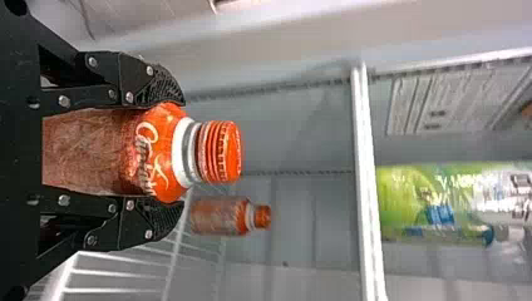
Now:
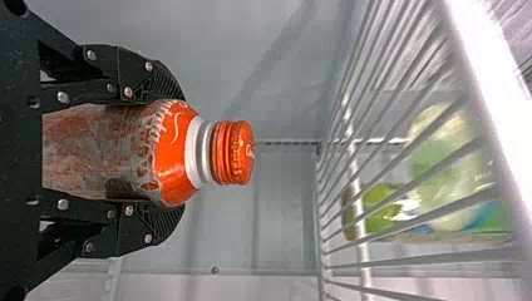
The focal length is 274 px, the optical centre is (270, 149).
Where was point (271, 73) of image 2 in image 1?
[312, 131]
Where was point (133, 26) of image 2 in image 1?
[232, 117]
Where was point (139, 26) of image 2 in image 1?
[235, 117]
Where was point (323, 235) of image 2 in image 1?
[363, 241]
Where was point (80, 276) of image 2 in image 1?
[202, 261]
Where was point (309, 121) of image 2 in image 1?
[347, 156]
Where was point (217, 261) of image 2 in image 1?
[286, 257]
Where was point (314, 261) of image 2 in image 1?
[358, 260]
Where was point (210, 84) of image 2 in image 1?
[275, 139]
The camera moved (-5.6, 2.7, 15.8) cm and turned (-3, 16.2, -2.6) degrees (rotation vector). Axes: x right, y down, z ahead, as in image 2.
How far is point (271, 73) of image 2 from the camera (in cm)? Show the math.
In image 1: (312, 131)
Lens distortion: small
Corrected for the turn = (312, 131) rotated by (3, -16.2, 2.6) degrees = (235, 117)
Shift in y = 117 - 73 = 44 px
Pixels from centre = 117 - 149 = -32 px
Depth = (focal length * move down - pixels from centre * move ahead) / shift = (274 * 2.7 - (-32) * 15.8) / 44 = (739.8 - (-505.6)) / 44 = 1245.4 / 44 = 28.3 cm
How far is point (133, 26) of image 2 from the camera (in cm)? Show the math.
In image 1: (232, 117)
Lens distortion: small
Corrected for the turn = (232, 117) rotated by (3, -16.2, 2.6) degrees = (149, 95)
Shift in y = 95 - 26 = 69 px
Pixels from centre = 95 - 149 = -54 px
Depth = (focal length * move down - pixels from centre * move ahead) / shift = (274 * 2.7 - (-54) * 15.8) / 69 = (739.8 - (-853.2)) / 69 = 1593 / 69 = 23.1 cm
